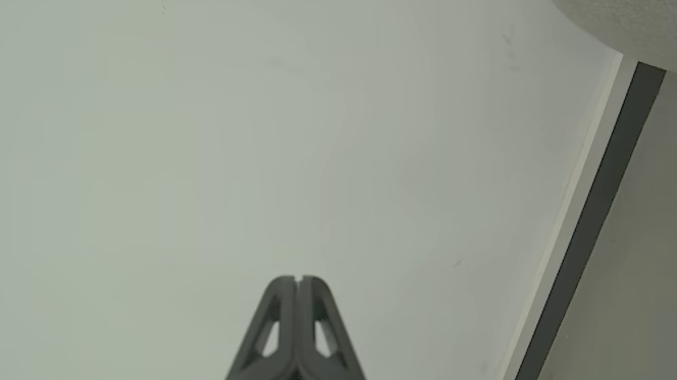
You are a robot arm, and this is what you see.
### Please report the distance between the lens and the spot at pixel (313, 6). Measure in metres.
0.59 metres.

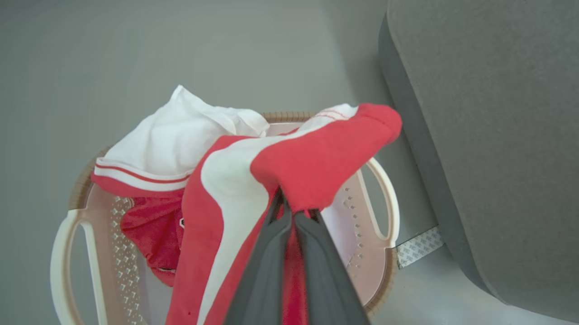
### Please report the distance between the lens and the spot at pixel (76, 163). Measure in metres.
0.31 metres.

